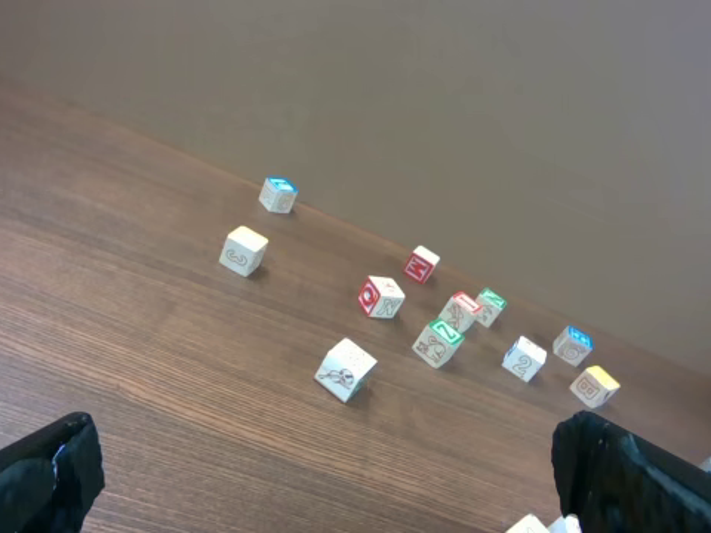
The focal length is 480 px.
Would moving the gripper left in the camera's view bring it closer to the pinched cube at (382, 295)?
no

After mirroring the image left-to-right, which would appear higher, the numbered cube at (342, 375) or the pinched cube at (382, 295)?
the pinched cube

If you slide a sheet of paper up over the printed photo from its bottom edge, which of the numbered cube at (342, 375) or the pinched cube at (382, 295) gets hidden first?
the numbered cube

